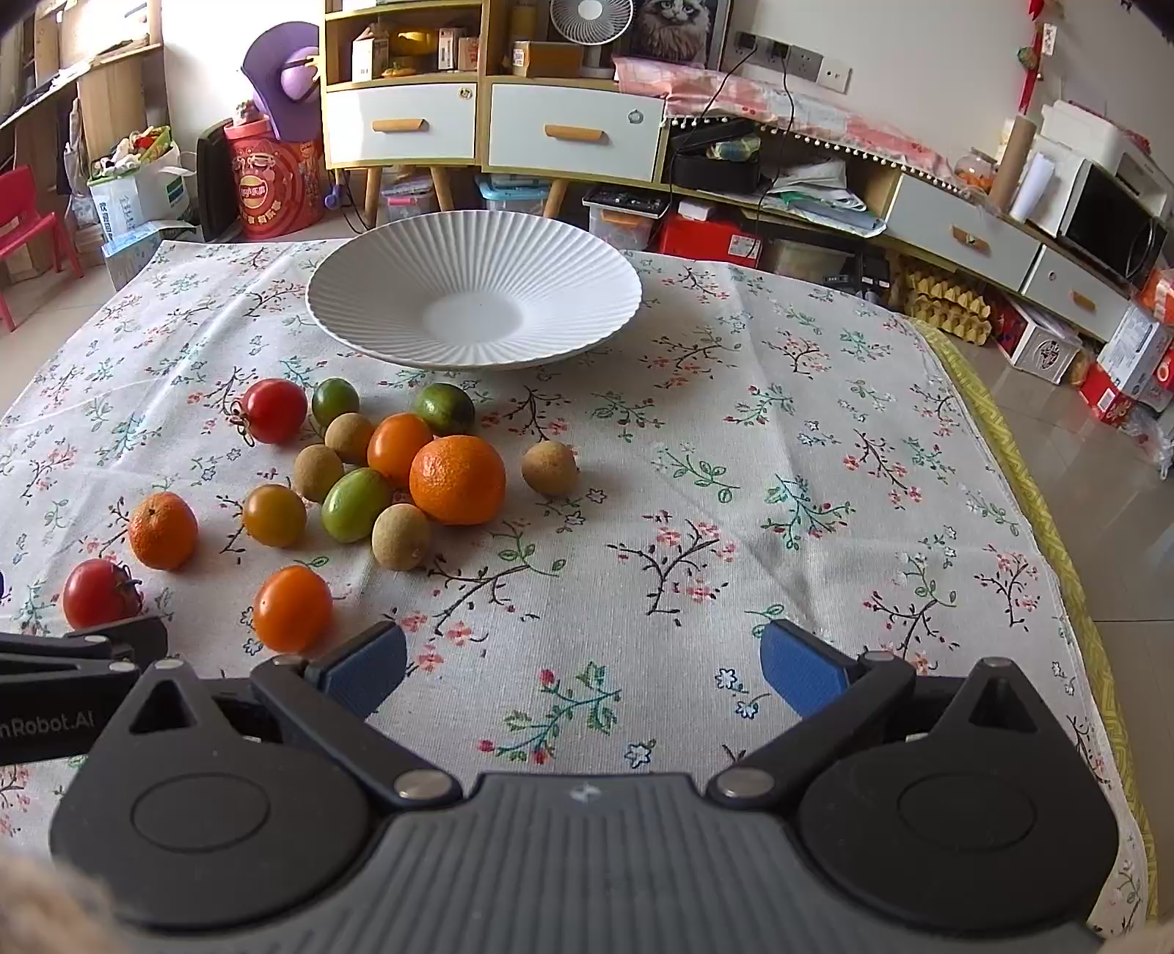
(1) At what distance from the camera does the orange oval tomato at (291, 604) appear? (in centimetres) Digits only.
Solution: 18.2
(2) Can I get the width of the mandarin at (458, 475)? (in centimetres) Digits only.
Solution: 4.0
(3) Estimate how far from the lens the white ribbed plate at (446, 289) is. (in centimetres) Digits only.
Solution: 35.6
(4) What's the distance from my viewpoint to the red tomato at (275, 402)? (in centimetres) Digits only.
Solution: 24.8
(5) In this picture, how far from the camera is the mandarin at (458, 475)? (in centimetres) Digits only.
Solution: 21.3
